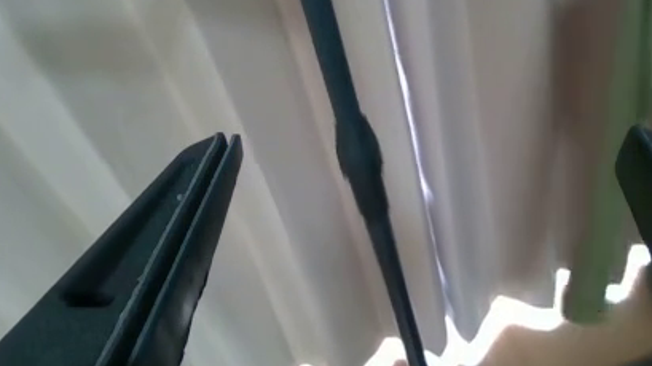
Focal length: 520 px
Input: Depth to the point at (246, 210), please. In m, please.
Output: 0.687 meters
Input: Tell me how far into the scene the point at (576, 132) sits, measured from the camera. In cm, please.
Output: 69.3 centimeters
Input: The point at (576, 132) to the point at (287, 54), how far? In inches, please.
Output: 16.4 inches
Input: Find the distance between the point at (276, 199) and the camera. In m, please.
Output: 0.688 meters
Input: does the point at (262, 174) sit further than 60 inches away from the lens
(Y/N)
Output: N
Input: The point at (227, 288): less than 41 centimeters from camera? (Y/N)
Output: N
